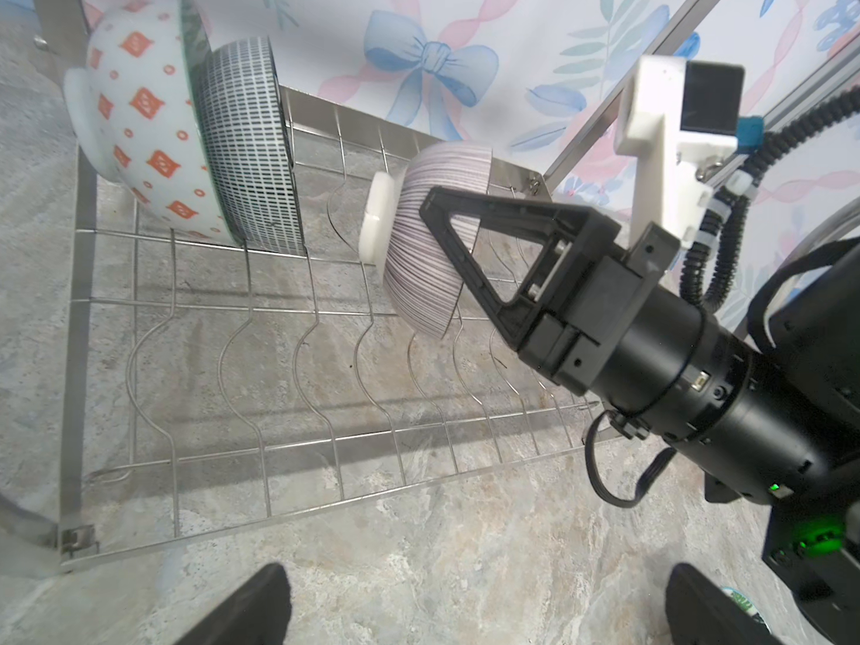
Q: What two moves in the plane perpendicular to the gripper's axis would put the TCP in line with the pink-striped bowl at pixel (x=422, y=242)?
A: left 2.8 centimetres, up 4.8 centimetres
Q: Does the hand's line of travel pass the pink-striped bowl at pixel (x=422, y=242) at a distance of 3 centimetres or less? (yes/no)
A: no
